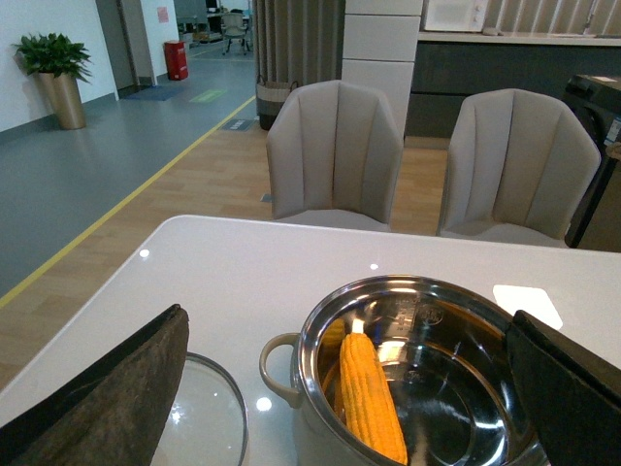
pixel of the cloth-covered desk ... Not in the image
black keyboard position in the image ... Not in view
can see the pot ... Yes
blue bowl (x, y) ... Not visible
